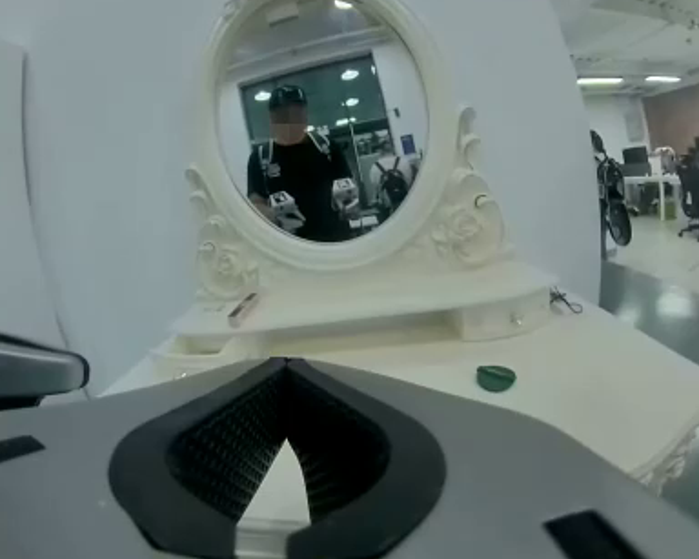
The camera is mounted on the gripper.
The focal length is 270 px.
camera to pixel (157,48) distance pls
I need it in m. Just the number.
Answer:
0.423
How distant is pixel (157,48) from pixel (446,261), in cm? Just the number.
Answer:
86.4
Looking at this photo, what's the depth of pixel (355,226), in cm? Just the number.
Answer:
56.9
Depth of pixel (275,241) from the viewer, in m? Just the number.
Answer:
0.544
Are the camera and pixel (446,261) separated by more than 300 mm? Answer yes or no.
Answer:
yes
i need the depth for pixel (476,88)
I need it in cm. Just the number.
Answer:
46.0
